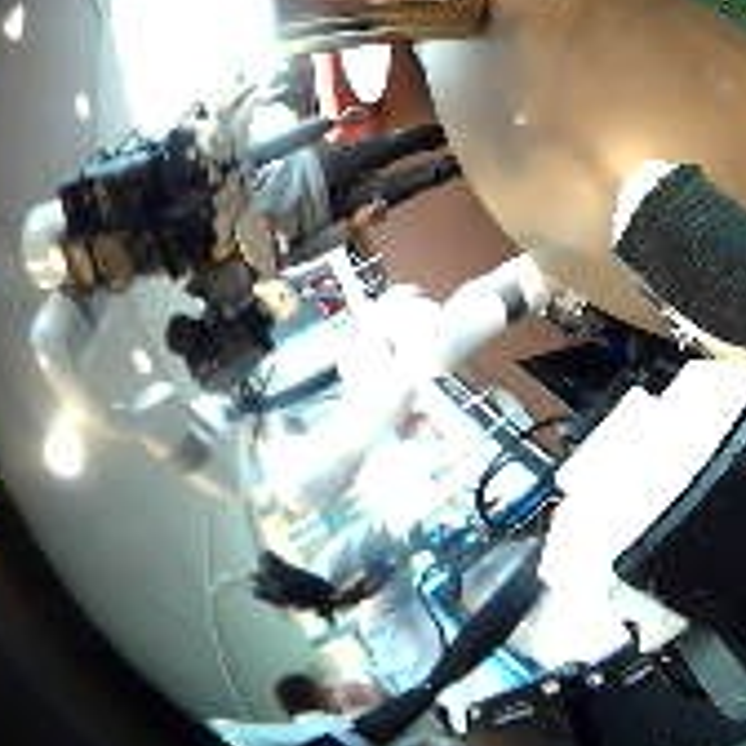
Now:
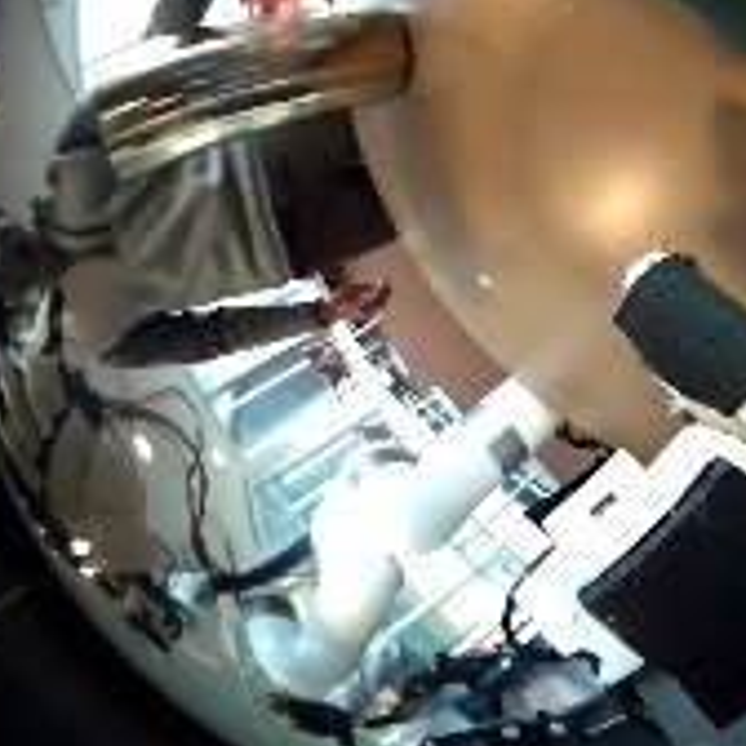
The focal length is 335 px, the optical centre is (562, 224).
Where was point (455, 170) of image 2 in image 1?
[508, 90]
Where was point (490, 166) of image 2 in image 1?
[534, 88]
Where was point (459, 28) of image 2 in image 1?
out of view
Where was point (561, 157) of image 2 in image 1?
[578, 84]
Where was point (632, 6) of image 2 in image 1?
[624, 9]
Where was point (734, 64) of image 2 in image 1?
[666, 42]
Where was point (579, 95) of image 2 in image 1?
[592, 50]
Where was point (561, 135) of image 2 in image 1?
[580, 71]
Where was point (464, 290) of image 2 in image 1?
[497, 179]
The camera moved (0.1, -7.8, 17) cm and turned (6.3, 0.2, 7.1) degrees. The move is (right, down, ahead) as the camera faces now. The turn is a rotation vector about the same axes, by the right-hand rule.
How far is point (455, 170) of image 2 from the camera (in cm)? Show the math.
Same point in image 1: (508, 90)
Lens distortion: small
With the camera's turn undone = (508, 90) rotated by (-6.3, -0.2, -7.1) degrees = (495, 138)
Shift in x = 495 - 455 = 40 px
Pixels from centre = 495 - 562 = -67 px
Depth = (focal length · move right - pixels from centre · move ahead) / shift = (335 · 0.1 - (-67) · 17) / 40 = (33.5 - (-1139)) / 40 = 1172.5 / 40 = 29.3 cm
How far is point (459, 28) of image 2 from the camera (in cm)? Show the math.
Same point in image 1: out of view, so can't triangulate
Depth by eye ≈ 22.4 cm
